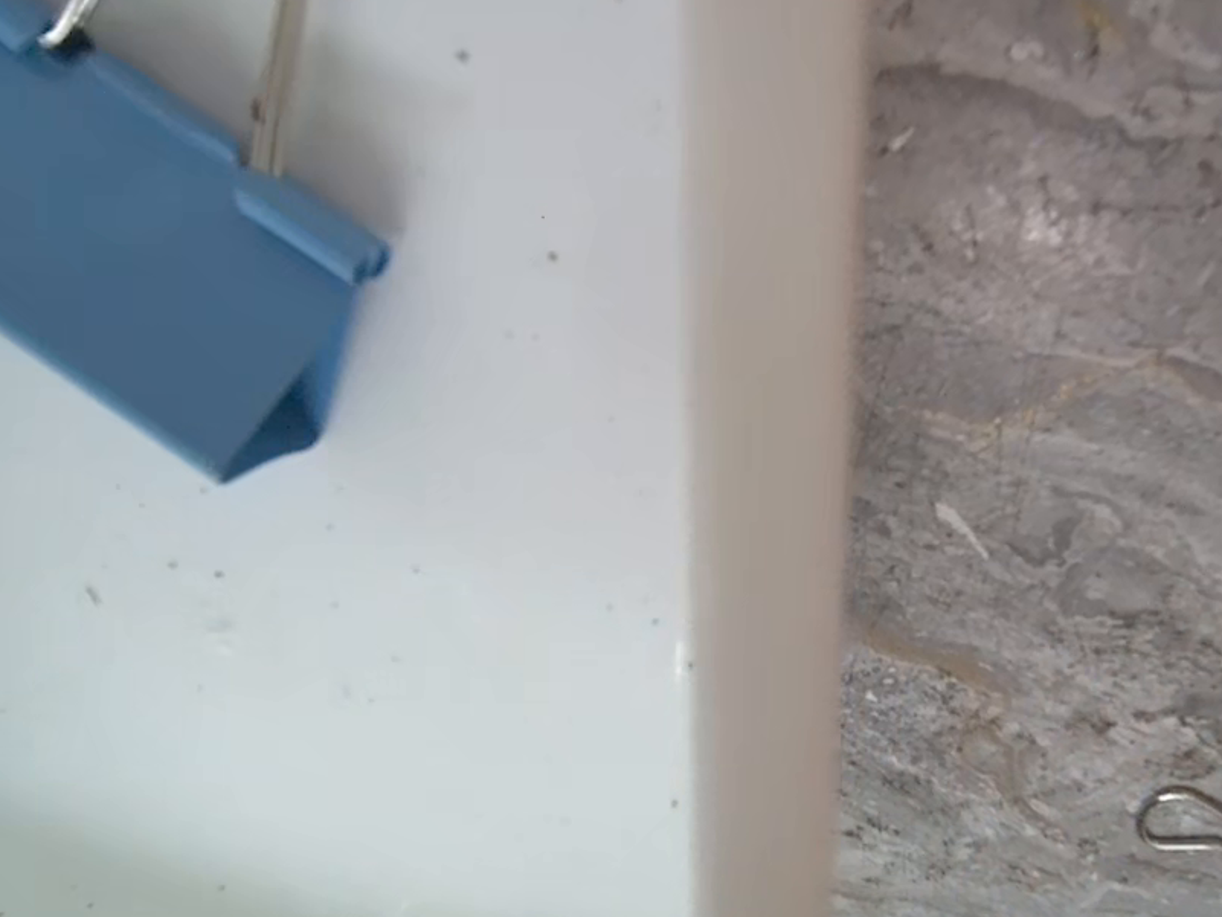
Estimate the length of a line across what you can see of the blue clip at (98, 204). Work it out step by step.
Real span ≈ 2.9 cm
Edge pixels: (9, 335), (173, 97)
Span in the image = √((173 - 9)² + (335 - 97)²) = 289 px
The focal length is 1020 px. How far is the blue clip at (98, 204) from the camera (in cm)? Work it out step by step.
Distance = focal length · real span / span in the image = 1020 · 2.9 / 289 = 10.2 cm
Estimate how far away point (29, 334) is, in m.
0.106
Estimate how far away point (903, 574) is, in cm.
16.9
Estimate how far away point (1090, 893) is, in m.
0.229
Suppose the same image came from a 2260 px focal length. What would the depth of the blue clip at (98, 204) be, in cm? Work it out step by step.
Distance = focal length · real span / span in the image = 2260 · 2.9 / 289 = 22.7 cm
